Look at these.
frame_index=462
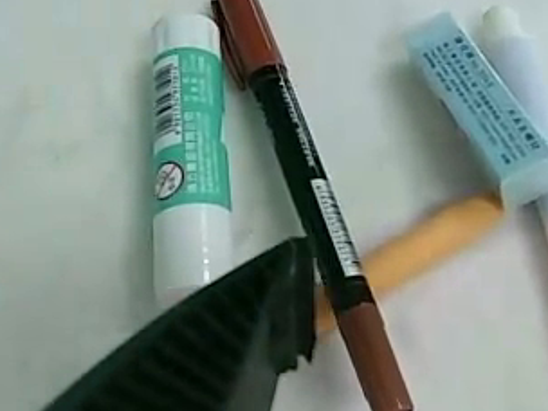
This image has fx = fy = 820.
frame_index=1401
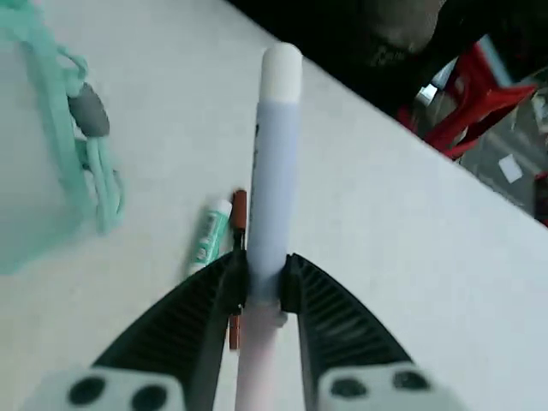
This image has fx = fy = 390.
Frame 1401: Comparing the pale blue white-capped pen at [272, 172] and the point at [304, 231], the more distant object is the point at [304, 231].
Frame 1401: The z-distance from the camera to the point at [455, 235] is 43.6 centimeters.
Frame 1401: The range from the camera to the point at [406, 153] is 44.3 centimeters.
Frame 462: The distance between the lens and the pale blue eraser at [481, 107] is 19.5 centimeters.
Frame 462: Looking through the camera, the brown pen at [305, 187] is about 19.3 centimeters away.
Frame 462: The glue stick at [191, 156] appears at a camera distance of 19.7 centimeters.
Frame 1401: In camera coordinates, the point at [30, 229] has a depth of 30.5 centimeters.
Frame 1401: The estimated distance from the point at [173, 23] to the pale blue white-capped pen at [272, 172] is 34.9 centimeters.
